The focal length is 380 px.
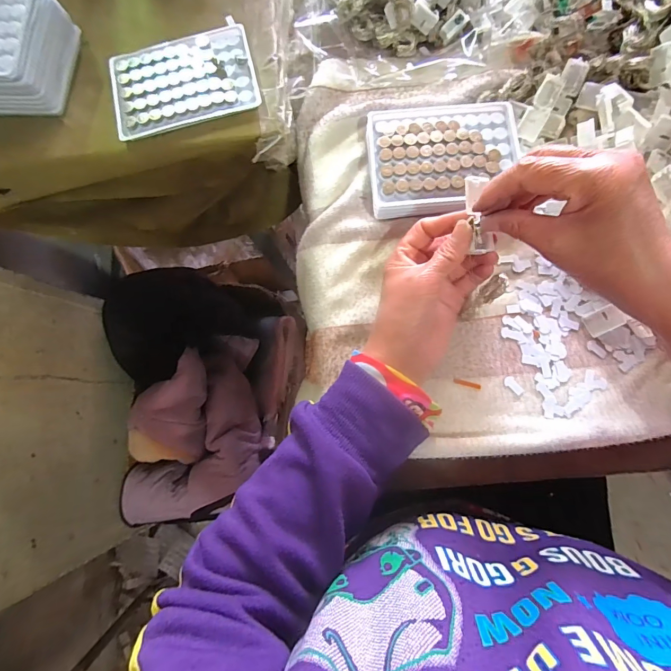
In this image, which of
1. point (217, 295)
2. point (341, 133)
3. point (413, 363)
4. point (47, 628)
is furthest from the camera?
point (47, 628)

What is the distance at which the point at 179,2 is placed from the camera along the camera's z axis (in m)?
0.37

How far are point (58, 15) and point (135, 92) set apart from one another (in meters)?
0.09

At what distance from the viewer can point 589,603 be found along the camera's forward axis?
206 mm

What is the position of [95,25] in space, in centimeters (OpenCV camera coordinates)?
(-23.1, -30.1, 36.8)

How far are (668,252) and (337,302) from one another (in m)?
0.23

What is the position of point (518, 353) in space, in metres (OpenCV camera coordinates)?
(0.154, 0.015, 0.313)

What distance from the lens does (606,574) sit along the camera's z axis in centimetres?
23.4

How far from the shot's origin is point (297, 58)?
1.263ft

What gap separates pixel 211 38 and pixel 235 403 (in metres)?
0.59

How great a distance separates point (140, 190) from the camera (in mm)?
380

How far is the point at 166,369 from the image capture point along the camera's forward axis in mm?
770

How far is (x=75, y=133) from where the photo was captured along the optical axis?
35.6 centimetres

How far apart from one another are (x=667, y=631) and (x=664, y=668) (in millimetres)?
26

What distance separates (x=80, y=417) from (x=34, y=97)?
20.63 inches

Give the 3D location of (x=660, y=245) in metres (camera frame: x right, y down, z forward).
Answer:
(0.178, -0.049, 0.197)

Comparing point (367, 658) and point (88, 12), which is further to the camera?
point (88, 12)

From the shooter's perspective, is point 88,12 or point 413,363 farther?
point 88,12

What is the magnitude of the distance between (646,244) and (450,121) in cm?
19.9

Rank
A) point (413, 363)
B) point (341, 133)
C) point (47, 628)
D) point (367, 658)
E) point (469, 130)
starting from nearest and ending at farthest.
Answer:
point (367, 658), point (413, 363), point (469, 130), point (341, 133), point (47, 628)

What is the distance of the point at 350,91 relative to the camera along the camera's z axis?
0.37m

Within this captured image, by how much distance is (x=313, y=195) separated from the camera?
0.36 meters

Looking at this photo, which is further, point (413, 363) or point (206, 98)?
point (206, 98)
